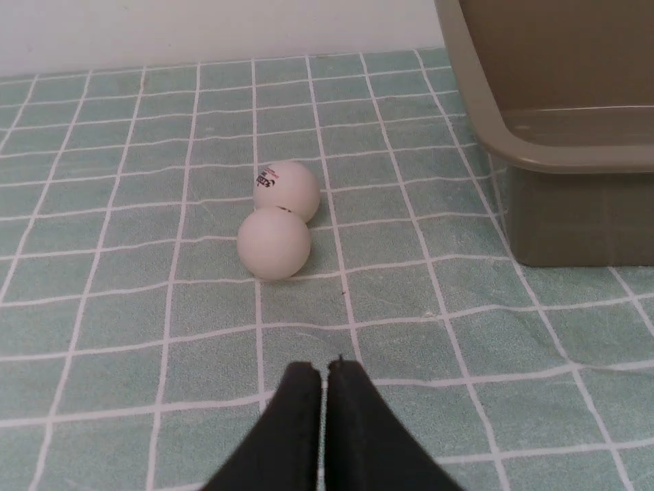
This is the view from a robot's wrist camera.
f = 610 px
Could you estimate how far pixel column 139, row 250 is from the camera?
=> 35.7 cm
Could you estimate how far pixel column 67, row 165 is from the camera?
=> 43.0 cm
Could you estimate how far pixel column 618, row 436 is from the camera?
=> 25.5 cm
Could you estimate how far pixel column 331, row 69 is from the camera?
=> 52.9 cm
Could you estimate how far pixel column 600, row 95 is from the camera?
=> 45.2 cm
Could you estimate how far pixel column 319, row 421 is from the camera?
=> 9.7 cm
